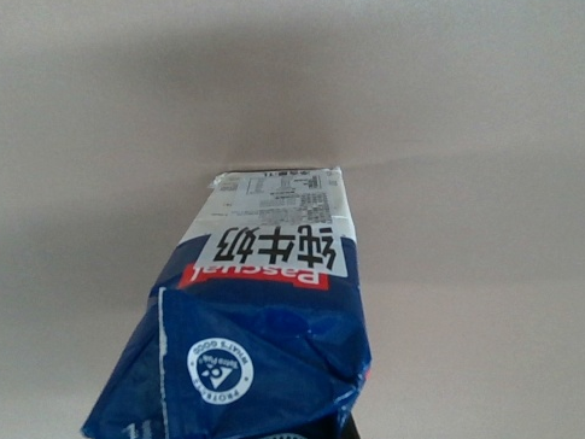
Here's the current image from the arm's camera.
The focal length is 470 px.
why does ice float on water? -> Ice floats because it is less dense than liquid water.
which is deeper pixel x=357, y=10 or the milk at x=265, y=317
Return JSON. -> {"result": "pixel x=357, y=10"}
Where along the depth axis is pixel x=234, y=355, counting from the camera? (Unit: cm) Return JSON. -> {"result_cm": 11.8}
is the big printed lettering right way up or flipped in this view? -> The lettering is upside down.
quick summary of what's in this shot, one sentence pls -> A blue and white Pascual milk carton with Chinese text is seen upside down against a plain pale surface.
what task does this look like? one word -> Grasping
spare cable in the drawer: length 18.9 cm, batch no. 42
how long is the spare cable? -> The spare cable is 18.9 cm long.
